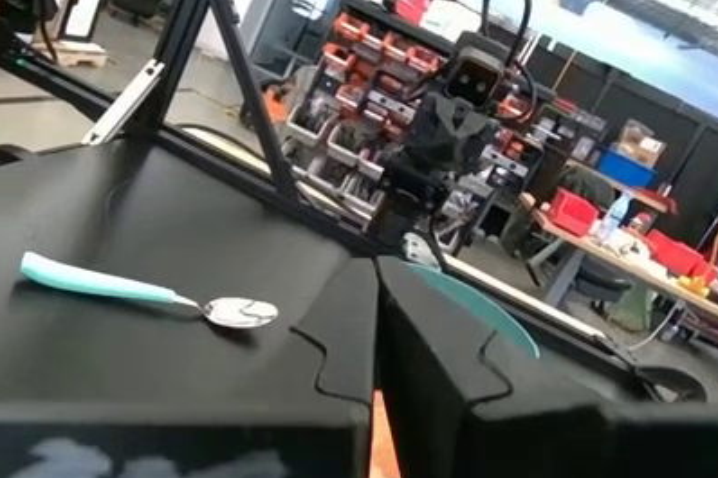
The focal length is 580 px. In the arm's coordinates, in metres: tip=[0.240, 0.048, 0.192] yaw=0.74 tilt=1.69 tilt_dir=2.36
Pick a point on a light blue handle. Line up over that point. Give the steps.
Light blue handle: at (62, 276)
Spot straight below the gripper: below the image
Gap right in the image ≈ -0.123 m
Gap up in the image ≈ 0.276 m
Image right, in the arm's axes = (cos(yaw), sin(yaw)) = (cos(0.74), sin(0.74)) = (0.738, 0.674)
Image up, in the arm's axes = (-sin(yaw), cos(yaw)) = (-0.674, 0.738)
Move = gap right * image right + gap up * image up = -0.123 * (0.738, 0.674) + 0.276 * (-0.674, 0.738) = (-0.277, 0.121) m
New position = tip + move = (0.240, 0.048) + (-0.277, 0.121) = (-0.037, 0.169) m
Distance to move = sqrt((-0.277)^2 + 0.121^2) = 0.302 m
Lined up before moving (within 0.02 m)? 0.302 >= 0.02, so no
